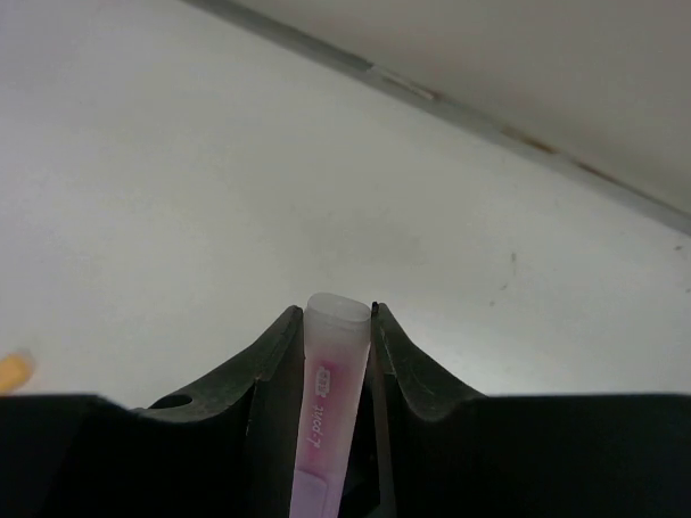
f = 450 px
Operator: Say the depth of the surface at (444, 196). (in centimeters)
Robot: Approximately 44.4 centimeters
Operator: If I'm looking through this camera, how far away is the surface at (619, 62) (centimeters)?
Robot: Approximately 37.9 centimeters
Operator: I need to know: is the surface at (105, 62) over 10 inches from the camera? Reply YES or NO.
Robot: YES
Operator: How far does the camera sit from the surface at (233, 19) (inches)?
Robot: Approximately 20.6 inches
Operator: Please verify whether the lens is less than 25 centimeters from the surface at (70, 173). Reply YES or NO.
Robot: NO
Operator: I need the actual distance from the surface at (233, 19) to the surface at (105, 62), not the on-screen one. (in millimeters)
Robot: Approximately 150 millimeters
